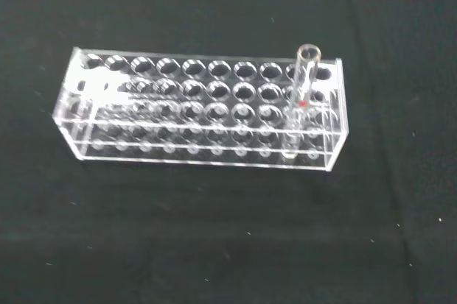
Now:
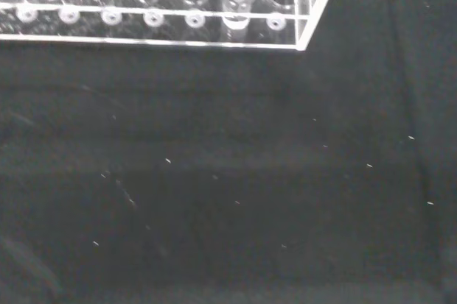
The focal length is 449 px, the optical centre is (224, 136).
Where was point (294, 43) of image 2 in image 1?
[324, 166]
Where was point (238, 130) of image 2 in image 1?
[291, 216]
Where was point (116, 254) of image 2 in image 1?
[220, 286]
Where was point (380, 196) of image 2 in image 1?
[380, 259]
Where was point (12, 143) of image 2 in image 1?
[160, 219]
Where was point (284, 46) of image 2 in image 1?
[317, 167]
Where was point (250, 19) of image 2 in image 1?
[298, 153]
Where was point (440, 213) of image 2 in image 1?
[418, 270]
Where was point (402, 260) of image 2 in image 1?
[395, 299]
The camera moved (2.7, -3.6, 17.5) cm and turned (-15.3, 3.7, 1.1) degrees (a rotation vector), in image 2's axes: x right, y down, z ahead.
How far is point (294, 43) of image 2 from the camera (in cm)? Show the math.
Same point in image 1: (324, 166)
Lens distortion: small
Without the rotation = (324, 166) rotated by (15.3, -3.7, -1.1) degrees = (295, 43)
Disparity in x = 295 − 294 = 1 px, too small to triangulate
Depth ≈ 26.4 cm
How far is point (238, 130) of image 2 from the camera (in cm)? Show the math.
Same point in image 1: (291, 216)
Lens distortion: small
Without the rotation = (291, 216) rotated by (15.3, -3.7, -1.1) degrees = (261, 94)
Disparity in y = 94 − 130 = -36 px
Pixels from centre = 94 − 136 = -42 px
Depth = (focal length × move down − pixels from centre × move ahead) / disparity = (449 × (-3.6) − (-42) × 17.5) / (-36) = (-1616.4 − (-735)) / (-36) = -881.4 / (-36) = 24.5 cm
